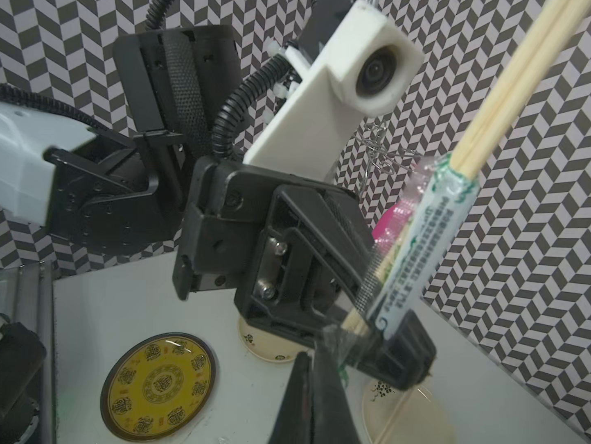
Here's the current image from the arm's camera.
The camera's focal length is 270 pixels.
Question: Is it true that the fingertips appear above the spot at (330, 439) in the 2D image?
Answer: yes

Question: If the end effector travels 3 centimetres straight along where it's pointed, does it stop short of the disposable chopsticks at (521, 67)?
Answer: no

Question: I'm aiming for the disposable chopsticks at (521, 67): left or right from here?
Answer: right

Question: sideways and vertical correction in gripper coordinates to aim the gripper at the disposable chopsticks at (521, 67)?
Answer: right: 5.9 centimetres; up: 8.7 centimetres

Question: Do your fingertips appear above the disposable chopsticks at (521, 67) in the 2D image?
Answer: no

